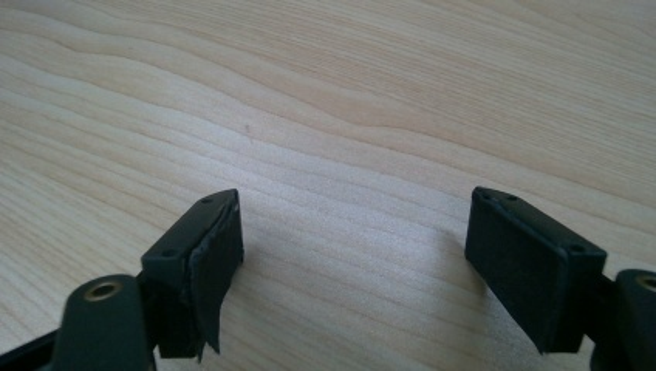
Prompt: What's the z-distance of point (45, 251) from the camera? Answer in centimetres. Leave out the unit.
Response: 10.8

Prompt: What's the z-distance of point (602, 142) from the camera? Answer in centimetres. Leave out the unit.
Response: 12.8

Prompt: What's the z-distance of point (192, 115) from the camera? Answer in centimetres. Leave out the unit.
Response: 13.5

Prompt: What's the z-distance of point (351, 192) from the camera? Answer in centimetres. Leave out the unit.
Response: 11.7

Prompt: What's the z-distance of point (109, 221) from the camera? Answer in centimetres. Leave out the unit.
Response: 11.3

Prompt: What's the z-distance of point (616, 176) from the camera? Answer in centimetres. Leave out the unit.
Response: 12.0

